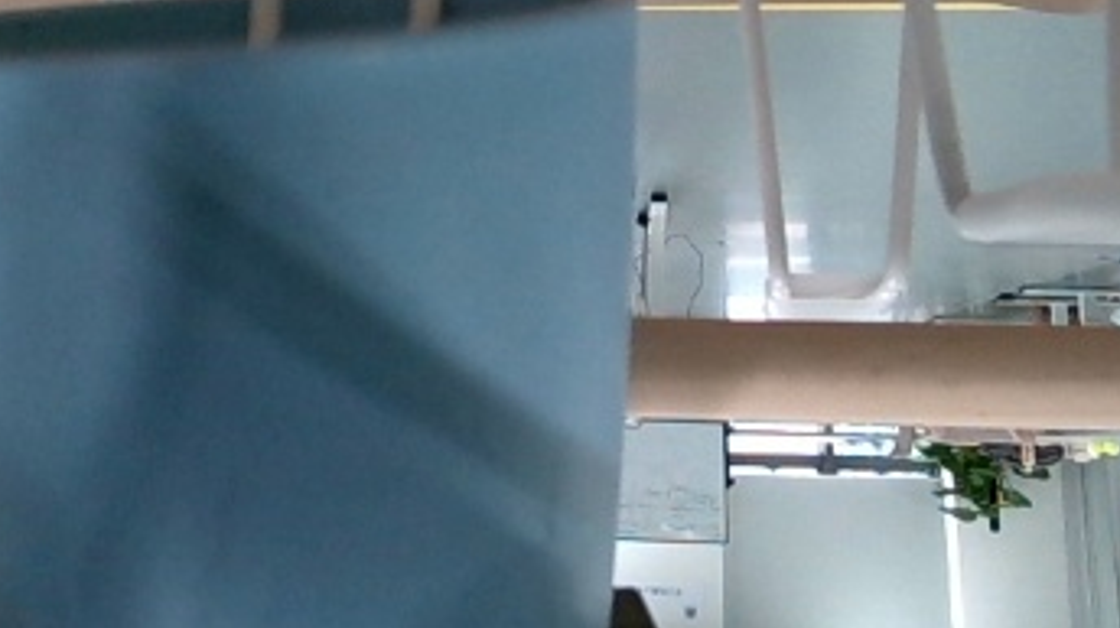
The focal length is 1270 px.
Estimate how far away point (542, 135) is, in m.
0.092
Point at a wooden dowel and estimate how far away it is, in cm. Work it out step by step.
Pixel: (1017, 385)
Edges: (1017, 430), (1020, 325)
Size in pixels = √((1020 − 1017)² + (430 − 325)²) = 105 px
Real size ≈ 1.3 cm
Depth = focal length × real size ÷ size in pixels = 1270 × 1.3 ÷ 105 = 15.7 cm
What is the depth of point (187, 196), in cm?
8.3
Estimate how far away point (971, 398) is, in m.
0.155
